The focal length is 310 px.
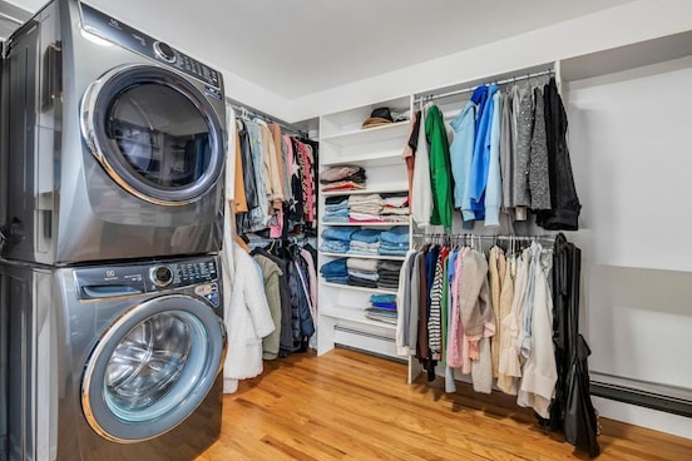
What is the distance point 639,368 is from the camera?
1688mm

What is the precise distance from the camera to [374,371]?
2.33 m

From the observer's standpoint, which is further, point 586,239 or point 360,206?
point 360,206

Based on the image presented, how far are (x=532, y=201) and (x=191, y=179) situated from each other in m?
1.64

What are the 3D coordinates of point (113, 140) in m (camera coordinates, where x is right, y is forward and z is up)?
(-0.82, 1.11, 0.32)

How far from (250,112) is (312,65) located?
603 mm

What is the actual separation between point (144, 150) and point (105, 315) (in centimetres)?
62

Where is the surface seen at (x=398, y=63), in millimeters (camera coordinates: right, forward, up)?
(397, 2369, 1269)

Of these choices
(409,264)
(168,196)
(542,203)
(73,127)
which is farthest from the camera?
(409,264)

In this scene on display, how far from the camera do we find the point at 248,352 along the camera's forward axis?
1992 mm

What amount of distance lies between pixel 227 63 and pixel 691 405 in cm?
357

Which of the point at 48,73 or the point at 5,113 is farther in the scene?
the point at 5,113

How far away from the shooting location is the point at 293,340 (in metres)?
2.39

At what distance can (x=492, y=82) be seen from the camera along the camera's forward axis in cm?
189

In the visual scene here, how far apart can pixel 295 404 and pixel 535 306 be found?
1465mm

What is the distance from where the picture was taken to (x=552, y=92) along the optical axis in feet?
5.28

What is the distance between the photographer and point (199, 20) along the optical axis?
75.1 inches

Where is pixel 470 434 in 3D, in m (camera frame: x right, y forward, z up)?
(0.65, 1.61, -1.06)

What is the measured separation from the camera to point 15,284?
119cm

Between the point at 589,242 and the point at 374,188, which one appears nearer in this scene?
the point at 589,242

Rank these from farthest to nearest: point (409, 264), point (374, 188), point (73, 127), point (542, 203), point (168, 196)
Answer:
point (374, 188), point (409, 264), point (542, 203), point (168, 196), point (73, 127)

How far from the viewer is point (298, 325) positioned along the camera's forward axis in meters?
2.44

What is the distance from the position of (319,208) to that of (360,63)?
1170 mm
